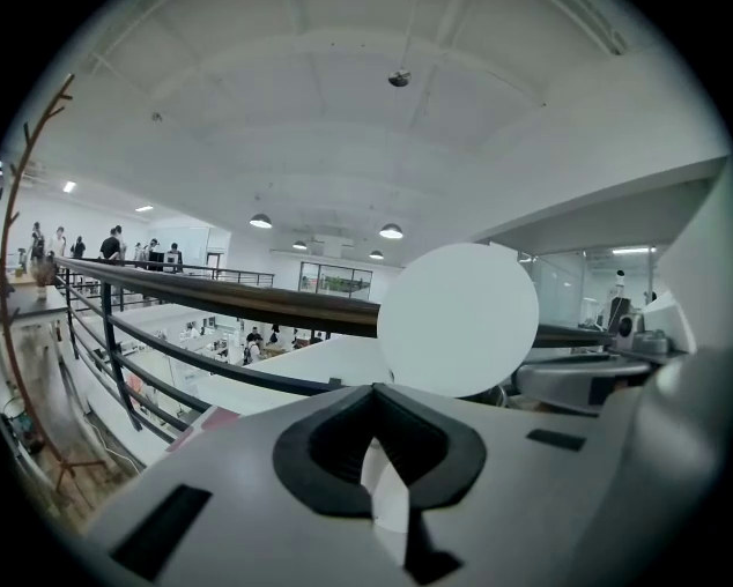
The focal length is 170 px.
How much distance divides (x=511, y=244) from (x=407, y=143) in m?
2.646

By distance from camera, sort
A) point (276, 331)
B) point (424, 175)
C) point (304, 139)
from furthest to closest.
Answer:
point (276, 331)
point (424, 175)
point (304, 139)

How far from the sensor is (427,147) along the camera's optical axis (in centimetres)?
238.9

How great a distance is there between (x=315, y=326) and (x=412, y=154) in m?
3.510

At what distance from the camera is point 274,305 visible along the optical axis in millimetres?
351

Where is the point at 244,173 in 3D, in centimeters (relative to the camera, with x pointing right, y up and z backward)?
(-276.7, 272.7, -307.5)

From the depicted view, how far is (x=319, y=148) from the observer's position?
8.658ft

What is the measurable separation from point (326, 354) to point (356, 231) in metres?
4.795

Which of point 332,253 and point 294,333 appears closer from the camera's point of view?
point 332,253

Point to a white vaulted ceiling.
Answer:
[342,113]

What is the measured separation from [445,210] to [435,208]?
56.7 centimetres

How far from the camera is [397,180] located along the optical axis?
328.7 centimetres

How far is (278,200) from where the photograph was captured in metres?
4.166

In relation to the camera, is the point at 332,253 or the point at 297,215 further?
the point at 332,253

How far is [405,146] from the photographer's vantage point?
2.450 m

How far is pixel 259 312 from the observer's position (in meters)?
0.353

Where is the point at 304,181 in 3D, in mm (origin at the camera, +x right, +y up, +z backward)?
(-1424, 2572, -3536)

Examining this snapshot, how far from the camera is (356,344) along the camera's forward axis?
6.354ft
